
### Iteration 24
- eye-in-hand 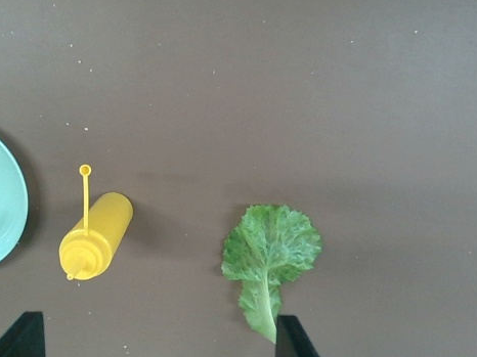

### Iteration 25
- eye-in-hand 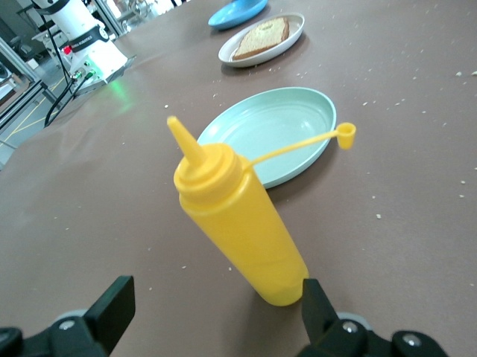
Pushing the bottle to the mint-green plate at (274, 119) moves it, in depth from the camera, farther
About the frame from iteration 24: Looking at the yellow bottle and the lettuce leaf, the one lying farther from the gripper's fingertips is the lettuce leaf.
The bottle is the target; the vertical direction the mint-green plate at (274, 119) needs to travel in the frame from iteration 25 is down.
